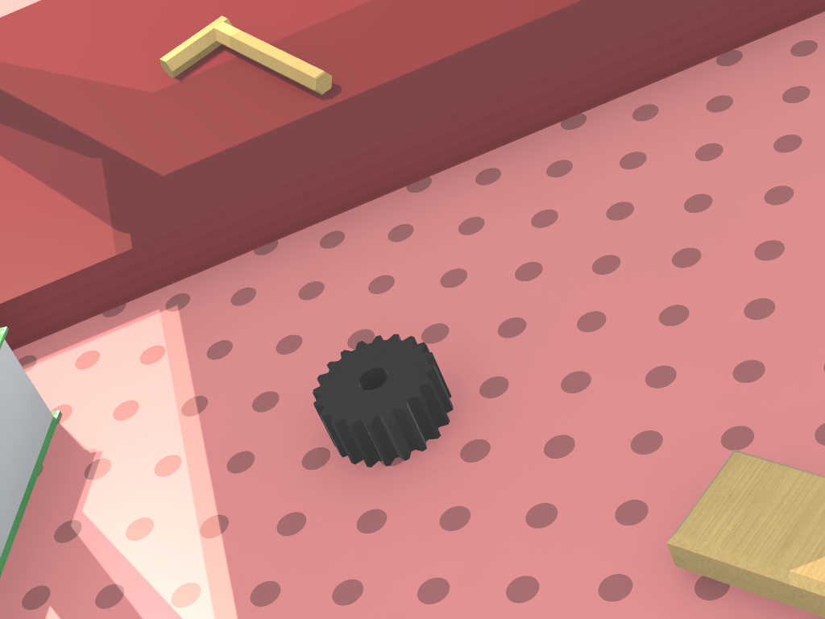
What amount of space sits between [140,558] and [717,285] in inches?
6.54

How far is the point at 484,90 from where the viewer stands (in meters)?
0.57

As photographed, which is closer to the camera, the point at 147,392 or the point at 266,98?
the point at 147,392

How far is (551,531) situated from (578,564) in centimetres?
1.3

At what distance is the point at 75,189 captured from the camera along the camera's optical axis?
60.6cm

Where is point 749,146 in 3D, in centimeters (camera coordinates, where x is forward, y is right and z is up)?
(53.6, 9.5, 4.6)

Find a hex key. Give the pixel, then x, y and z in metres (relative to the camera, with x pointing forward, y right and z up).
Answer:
(246,48), at (0.625, -0.055, 0.086)

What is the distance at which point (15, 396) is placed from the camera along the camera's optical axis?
0.53m

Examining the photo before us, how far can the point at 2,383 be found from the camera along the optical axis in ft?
1.72

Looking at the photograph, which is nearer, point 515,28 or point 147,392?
point 147,392

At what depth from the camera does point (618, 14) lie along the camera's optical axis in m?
0.58

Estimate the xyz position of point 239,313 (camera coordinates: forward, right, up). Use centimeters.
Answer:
(55.7, -5.1, -0.1)

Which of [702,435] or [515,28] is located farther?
[515,28]

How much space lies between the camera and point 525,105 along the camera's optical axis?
569 millimetres

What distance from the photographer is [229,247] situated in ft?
1.89

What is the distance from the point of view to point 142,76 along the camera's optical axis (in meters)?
0.65

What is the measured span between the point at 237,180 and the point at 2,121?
12.1 centimetres

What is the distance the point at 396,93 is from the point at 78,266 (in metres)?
0.11
